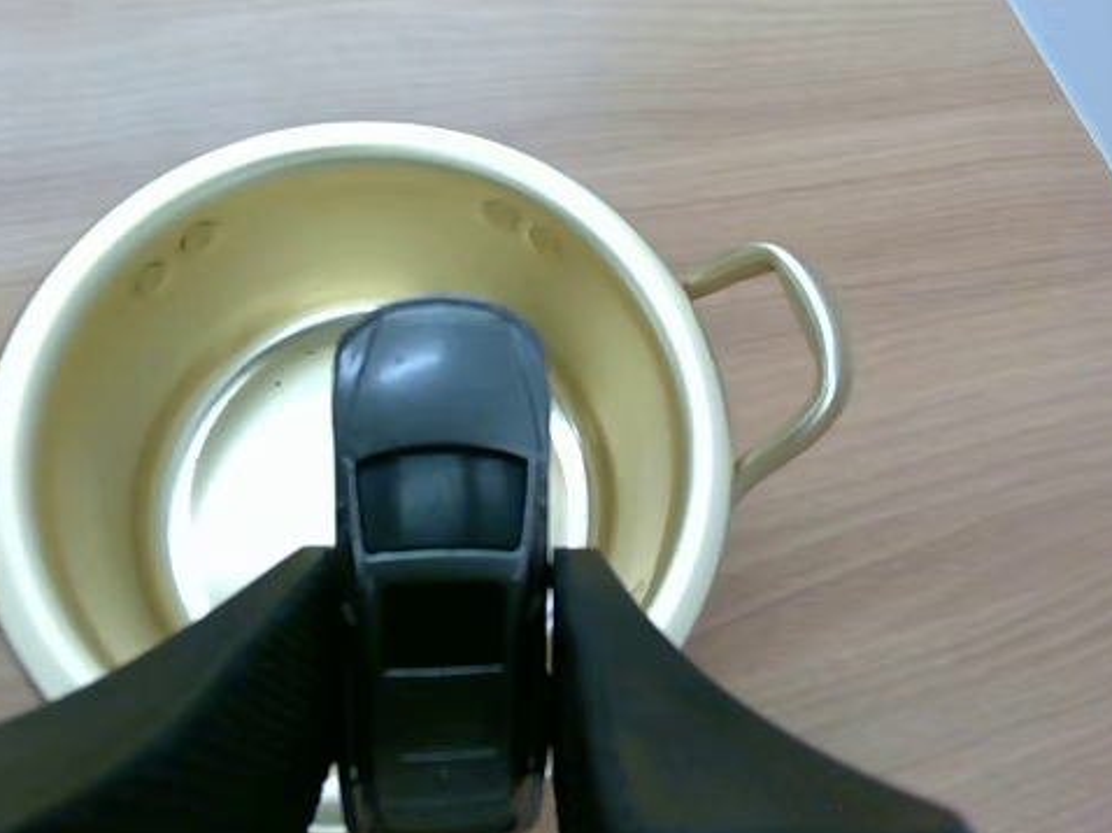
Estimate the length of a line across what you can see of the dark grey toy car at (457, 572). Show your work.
Physical size ≈ 2.3 cm
Edges: (347, 572), (547, 572)
Size in pixels = 547 − 347 = 200 px
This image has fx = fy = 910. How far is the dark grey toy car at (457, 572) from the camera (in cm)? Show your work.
Depth = focal length × physical size ÷ size in pixels = 910 × 2.3 ÷ 200 = 10.5 cm
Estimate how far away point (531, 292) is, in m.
0.254
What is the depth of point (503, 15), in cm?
35.4
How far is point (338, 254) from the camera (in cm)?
26.2
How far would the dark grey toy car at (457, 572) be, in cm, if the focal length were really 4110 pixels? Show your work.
Depth = focal length × physical size ÷ size in pixels = 4110 × 2.3 ÷ 200 = 47.3 cm
